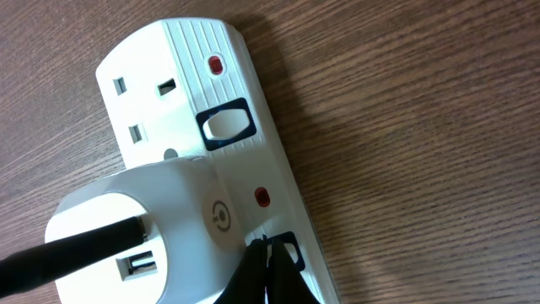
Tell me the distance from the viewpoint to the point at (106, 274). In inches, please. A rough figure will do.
3in.
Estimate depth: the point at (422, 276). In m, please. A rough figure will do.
0.11m.
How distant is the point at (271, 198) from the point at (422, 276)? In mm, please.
66mm.
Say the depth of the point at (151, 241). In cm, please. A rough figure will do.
7cm.
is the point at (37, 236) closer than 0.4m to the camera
Yes.
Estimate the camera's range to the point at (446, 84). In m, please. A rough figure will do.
0.10m.
